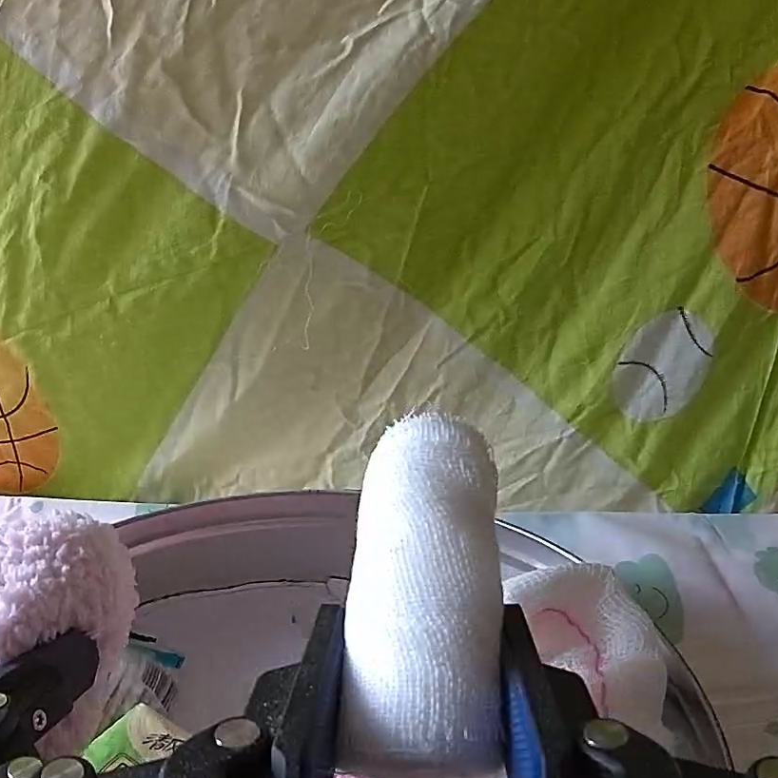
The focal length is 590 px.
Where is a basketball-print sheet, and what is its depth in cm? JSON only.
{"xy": [109, 157], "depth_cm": 25.0}
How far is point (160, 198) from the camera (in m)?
0.266
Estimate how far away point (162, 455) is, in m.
0.365
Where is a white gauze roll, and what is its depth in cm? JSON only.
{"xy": [426, 578], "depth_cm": 10.7}
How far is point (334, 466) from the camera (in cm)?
37.1
